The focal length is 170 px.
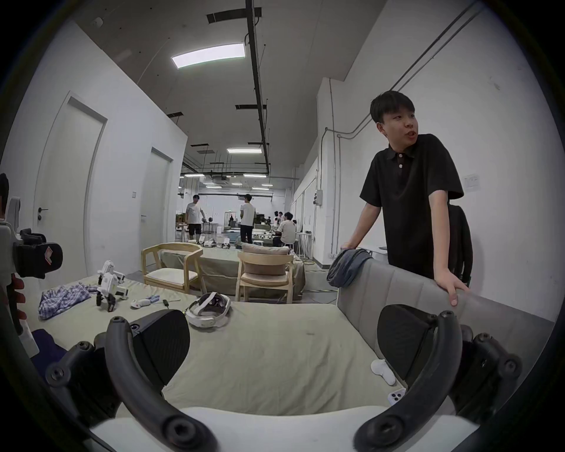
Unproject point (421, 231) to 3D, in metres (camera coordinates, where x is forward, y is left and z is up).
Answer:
(0.503, -0.535, -0.019)

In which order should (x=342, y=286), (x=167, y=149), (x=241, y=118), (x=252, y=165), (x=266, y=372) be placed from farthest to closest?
(x=252, y=165) > (x=241, y=118) > (x=167, y=149) > (x=342, y=286) > (x=266, y=372)

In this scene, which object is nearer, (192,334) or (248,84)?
(192,334)

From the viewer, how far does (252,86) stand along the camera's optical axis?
12.972ft

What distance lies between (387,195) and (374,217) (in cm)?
19.4

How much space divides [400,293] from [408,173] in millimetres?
460

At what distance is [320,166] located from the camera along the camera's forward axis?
14.117ft

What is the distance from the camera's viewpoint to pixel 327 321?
802 millimetres

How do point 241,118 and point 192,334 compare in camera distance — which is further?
point 241,118

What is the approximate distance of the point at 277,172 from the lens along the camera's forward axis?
8.077 m

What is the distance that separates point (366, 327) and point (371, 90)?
3983 mm

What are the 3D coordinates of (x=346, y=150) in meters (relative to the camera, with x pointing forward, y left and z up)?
(3.650, -1.563, 1.863)

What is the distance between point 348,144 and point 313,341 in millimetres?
4236

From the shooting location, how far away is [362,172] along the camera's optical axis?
3.204 m

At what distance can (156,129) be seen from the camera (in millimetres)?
2257

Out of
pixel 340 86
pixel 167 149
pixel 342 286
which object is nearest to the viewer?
pixel 342 286

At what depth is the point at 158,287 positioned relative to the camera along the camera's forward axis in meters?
0.954

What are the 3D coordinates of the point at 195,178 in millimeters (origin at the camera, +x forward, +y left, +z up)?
(7352, 4279, 2373)

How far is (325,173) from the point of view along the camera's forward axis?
3.834 meters

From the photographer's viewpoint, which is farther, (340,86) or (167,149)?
(340,86)

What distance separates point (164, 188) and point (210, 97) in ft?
12.287

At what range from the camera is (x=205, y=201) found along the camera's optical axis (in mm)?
7268

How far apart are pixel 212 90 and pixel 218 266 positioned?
17.877 ft
